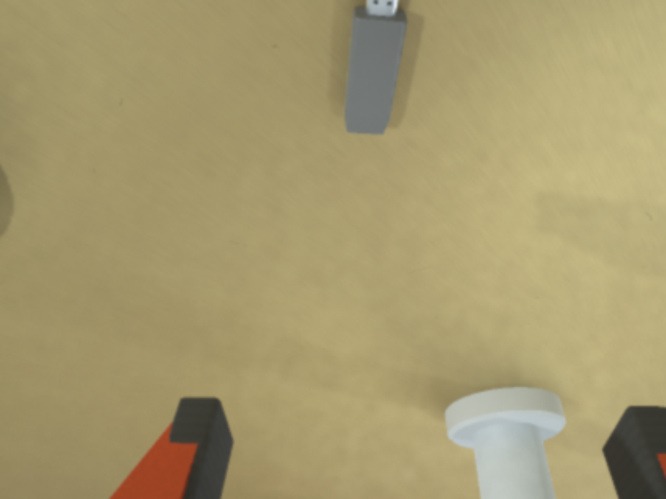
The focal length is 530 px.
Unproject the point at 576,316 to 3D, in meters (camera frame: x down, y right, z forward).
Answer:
(0.038, 0.137, 0.286)

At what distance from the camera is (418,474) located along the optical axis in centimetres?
57.3

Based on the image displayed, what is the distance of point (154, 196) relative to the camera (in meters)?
0.21

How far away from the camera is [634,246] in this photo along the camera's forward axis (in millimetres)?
235

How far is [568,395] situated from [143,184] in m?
0.34

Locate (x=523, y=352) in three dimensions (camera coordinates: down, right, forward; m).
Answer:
(0.065, 0.120, 0.322)

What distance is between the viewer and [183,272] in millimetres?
250

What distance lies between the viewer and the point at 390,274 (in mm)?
252

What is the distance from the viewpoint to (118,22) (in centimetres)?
15.3

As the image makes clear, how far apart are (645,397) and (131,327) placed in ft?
1.22

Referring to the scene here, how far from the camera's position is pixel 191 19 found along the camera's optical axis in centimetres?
15.2

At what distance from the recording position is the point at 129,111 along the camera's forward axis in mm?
177
